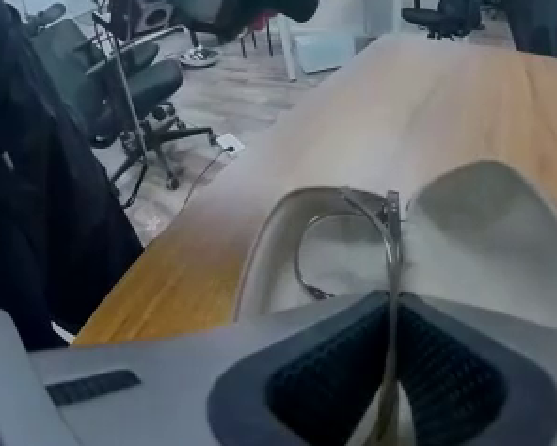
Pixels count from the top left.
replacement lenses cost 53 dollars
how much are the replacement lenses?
53 dollars
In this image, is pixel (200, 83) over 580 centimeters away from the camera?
No.
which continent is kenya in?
africa
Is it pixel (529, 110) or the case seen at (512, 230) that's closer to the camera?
The case seen at (512, 230).
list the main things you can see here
glasses, open case, wooden table, office chairs, gripper
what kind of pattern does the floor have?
greyish wood-plank pattern
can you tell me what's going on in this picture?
a gripper is reaching over a wooden table toward a pair of glasses in an open light-colored case, with office chairs in the background.
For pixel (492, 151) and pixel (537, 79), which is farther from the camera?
Pixel (537, 79).
